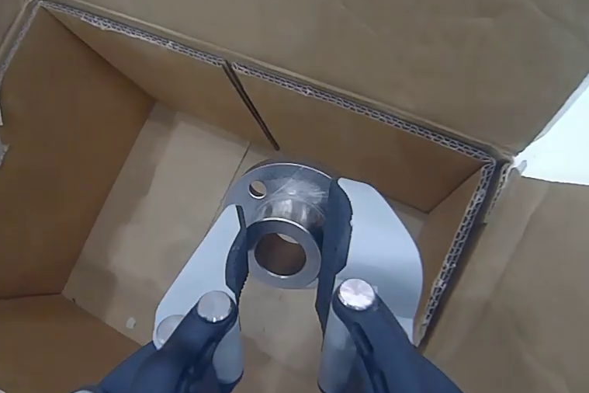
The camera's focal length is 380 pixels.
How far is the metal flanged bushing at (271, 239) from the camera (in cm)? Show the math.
True span ≈ 4.7 cm
Opposite edges: (266, 283), (282, 162)
Span in the image = sqrt((282 - 266)^2 + (283 - 162)^2) = 122 px
Depth = focal length * true span / span in the image = 380 * 4.7 / 122 = 14.6 cm
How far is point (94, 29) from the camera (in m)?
0.244
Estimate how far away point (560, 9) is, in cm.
10.6
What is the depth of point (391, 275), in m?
0.099
